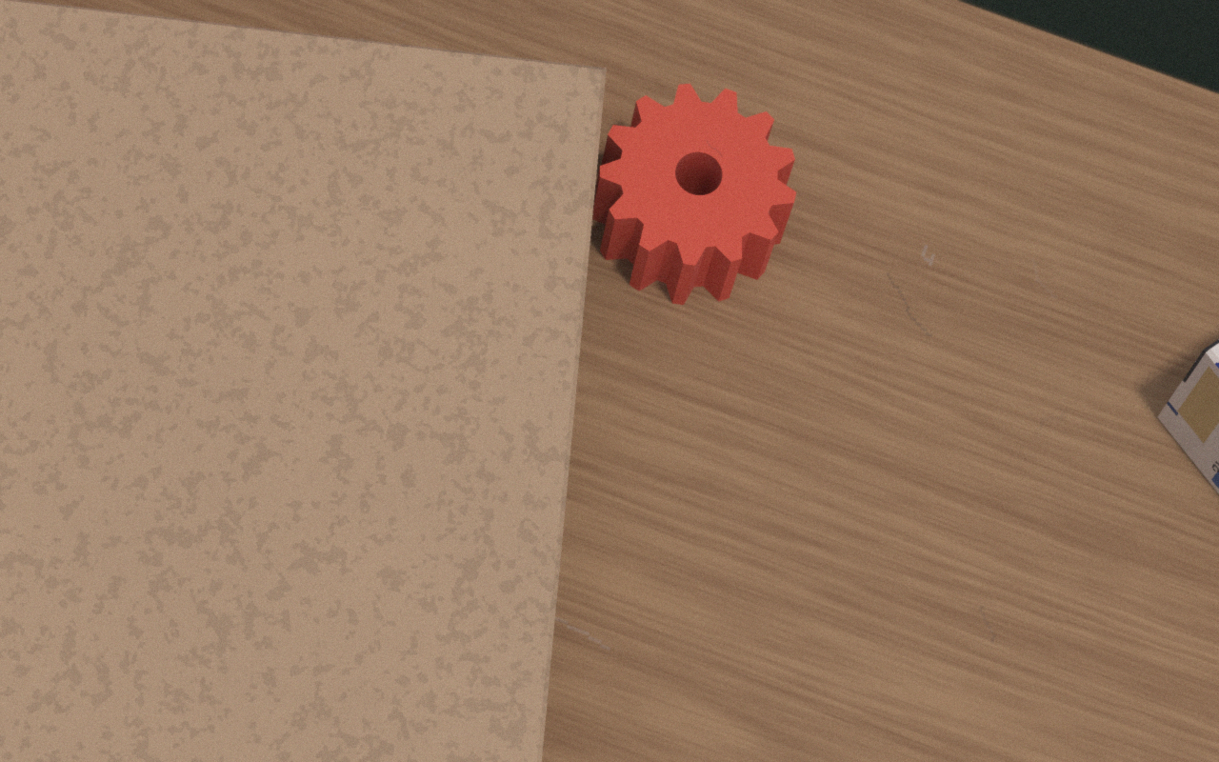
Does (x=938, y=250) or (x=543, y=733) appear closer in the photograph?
(x=543, y=733)

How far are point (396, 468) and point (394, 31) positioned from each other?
0.314 ft

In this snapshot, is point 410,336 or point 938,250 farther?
point 938,250

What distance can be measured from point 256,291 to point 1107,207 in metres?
0.158

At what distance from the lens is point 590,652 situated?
0.607 meters

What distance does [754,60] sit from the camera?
0.649m

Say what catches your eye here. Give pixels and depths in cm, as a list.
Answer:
- gear (692, 193): 63.8 cm

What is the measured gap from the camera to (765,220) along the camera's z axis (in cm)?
61.8

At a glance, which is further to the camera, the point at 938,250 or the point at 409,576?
the point at 938,250

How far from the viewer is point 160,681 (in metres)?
0.573

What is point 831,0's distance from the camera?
0.655 metres

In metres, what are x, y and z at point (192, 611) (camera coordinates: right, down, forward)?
(-0.068, 0.038, 0.578)

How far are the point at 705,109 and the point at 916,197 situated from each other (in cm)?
4.5

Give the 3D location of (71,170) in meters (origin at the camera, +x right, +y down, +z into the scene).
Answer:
(-0.091, -0.036, 0.603)

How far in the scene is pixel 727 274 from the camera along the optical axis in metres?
0.620

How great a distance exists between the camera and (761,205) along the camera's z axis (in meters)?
0.619

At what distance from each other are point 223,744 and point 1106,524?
0.162m

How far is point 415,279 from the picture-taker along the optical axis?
1.975 ft
